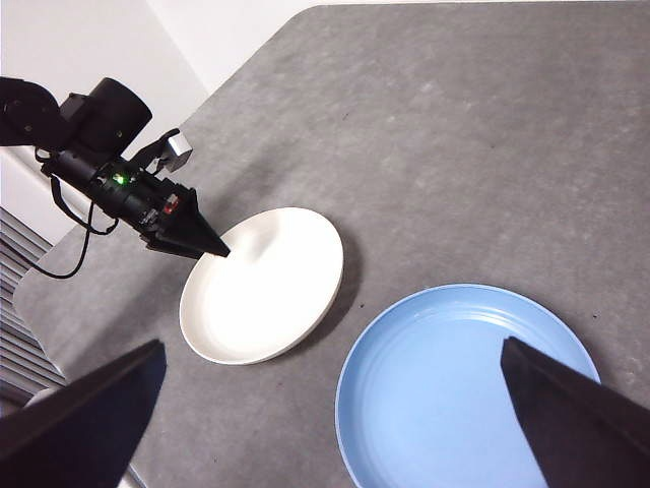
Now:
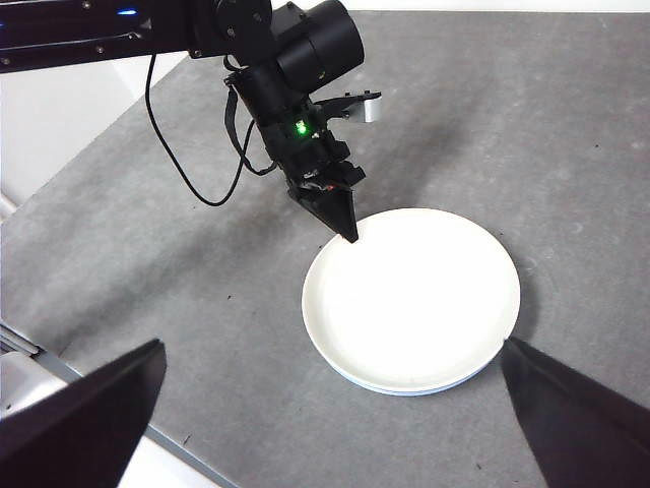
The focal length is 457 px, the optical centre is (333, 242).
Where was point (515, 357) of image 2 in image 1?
on the gripper
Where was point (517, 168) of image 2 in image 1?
[623, 221]
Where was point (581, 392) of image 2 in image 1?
on the gripper
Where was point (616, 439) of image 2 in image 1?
on the gripper
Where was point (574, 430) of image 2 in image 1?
on the gripper
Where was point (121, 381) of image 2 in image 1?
on the gripper
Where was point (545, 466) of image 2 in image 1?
on the gripper
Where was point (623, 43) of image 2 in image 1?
out of view
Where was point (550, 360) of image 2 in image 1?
on the gripper
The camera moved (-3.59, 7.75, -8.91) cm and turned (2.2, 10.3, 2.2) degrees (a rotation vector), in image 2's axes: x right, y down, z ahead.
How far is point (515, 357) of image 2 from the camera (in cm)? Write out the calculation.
Same point in image 1: it moves with the camera, so can't triangulate
Depth ≈ 11.3 cm
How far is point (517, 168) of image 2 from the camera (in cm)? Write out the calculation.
Same point in image 1: (623, 221)
Lens distortion: small
With the camera's turn undone = (623, 221) rotated by (-2.2, -10.3, -2.2) degrees = (518, 231)
Disparity in y = 231 - 168 = 63 px
Pixels from centre = 231 - 242 = -11 px
Depth = (focal length × move down - pixels from centre × move ahead) / disparity = (457 × 7.75 - (-11) × (-8.91)) / 63 = (3541.75 - 98.01) / 63 = 3443.74 / 63 = 54.7 cm
